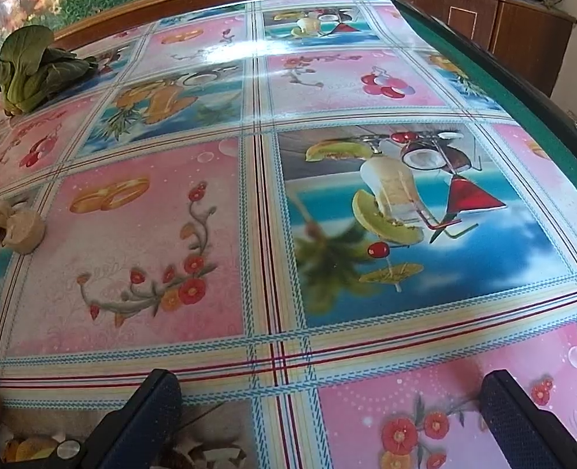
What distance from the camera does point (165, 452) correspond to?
3.84 inches

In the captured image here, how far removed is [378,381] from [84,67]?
42.3cm

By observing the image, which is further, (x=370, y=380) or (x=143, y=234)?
(x=143, y=234)

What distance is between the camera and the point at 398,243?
147 millimetres

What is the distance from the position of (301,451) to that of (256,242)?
88 mm

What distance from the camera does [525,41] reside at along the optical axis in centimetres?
99.7

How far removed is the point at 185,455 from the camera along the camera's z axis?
0.10 metres

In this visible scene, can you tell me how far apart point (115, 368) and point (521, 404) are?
0.456 feet

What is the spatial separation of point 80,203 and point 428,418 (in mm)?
209

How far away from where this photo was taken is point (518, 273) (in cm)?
13.0

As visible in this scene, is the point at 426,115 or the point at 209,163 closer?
the point at 209,163

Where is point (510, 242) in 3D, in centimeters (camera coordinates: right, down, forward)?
(10.2, 0.2, 14.2)

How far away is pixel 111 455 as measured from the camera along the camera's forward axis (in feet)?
0.21

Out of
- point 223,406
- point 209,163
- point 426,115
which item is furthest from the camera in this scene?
point 426,115

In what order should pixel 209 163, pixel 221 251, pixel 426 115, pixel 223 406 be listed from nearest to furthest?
pixel 223 406 → pixel 221 251 → pixel 209 163 → pixel 426 115

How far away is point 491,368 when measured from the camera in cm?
10.5

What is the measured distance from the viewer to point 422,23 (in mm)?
384

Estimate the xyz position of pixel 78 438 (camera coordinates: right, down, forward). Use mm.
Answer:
(-82, 72, 100)

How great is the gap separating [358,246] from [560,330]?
0.09m

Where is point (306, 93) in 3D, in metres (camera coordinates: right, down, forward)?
(0.011, -0.104, 0.247)

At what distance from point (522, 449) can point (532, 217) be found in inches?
4.99

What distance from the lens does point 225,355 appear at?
120 mm
